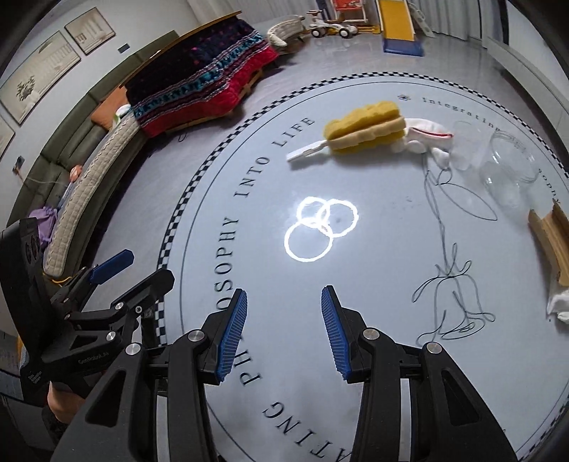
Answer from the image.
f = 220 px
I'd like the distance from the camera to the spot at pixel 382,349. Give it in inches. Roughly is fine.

It's roughly 3 inches from the lens.

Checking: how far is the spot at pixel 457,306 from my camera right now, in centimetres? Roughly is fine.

Around 16 centimetres.

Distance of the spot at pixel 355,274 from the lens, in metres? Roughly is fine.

The spot at pixel 355,274 sits about 0.21 metres away.

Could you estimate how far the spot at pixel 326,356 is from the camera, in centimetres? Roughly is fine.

It's 18 centimetres away.

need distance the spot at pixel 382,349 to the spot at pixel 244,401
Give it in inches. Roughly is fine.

Close to 8 inches.

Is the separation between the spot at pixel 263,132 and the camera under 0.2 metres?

no

